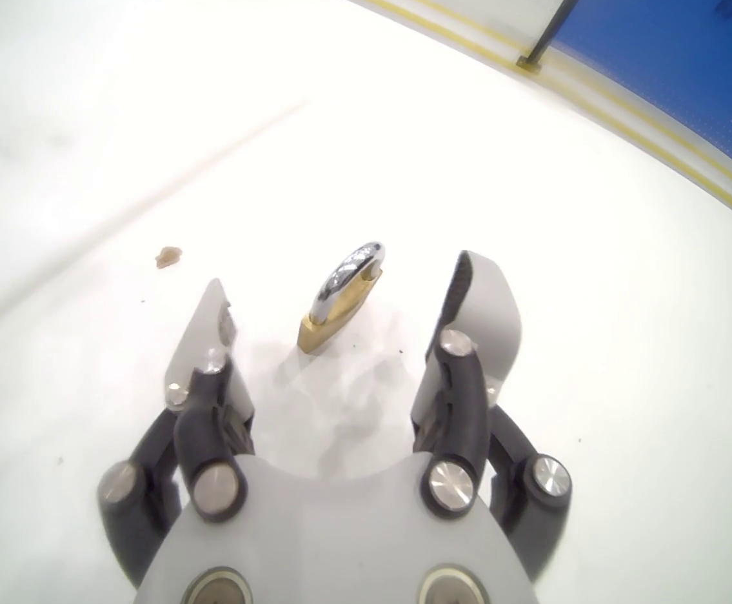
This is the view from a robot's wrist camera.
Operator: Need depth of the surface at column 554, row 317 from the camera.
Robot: Roughly 0.206 m.
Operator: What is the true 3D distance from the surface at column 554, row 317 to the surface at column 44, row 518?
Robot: Somewhere around 0.276 m.
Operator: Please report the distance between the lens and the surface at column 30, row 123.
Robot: Roughly 0.168 m from the viewpoint.
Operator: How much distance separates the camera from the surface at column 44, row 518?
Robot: Depth: 0.108 m.
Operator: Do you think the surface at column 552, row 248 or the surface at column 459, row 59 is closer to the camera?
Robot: Going with the surface at column 552, row 248.
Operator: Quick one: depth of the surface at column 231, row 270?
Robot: 0.165 m or so.
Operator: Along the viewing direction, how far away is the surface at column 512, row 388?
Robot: I'd estimate 0.179 m.
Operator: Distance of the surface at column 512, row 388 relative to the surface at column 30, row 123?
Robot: Approximately 0.345 m.
